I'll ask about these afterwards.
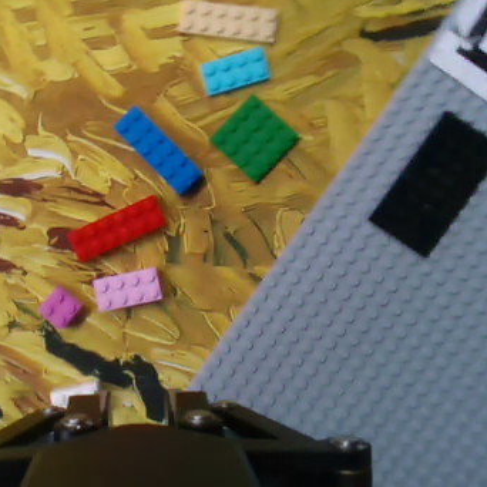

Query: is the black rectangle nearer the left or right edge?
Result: right
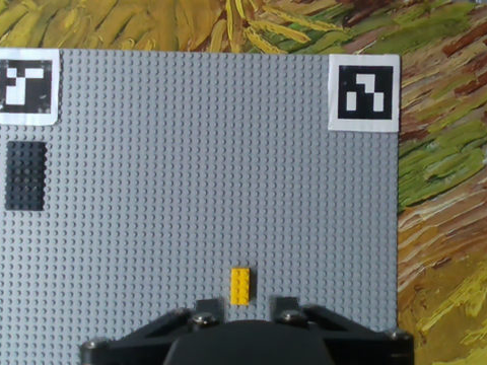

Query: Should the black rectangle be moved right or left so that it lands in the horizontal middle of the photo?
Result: right
